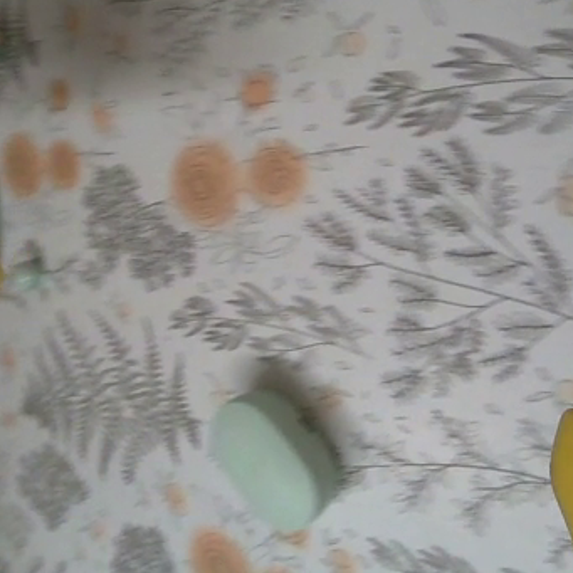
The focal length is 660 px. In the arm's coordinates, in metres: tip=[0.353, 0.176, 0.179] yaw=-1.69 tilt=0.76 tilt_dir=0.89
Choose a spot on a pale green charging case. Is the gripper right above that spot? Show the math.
Pale green charging case: at (283, 466)
Going straight down, the gripper lands at: (541, 268)
Gap right in the image ≈ -0.093 m
Gap up in the image ≈ -0.088 m
Image right, in the arm's axes = (cos(yaw), sin(yaw)) = (cos(-1.69), sin(-1.69)) = (-0.119, -0.993)
Image up, in the arm's axes = (-sin(yaw), cos(yaw)) = (0.993, -0.119)
Move = gap right × image right + gap up × image up = -0.093 × (-0.119, -0.993) + (-0.088) × (0.993, -0.119) = (-0.076, 0.103) m
New position = tip + move = (0.353, 0.176) + (-0.076, 0.103) = (0.277, 0.279) m
Length of the move = √((-0.076)² + 0.103²) = 0.128 m
Lined up (within 0.02 m)? 0.128 ≥ 0.02, so no
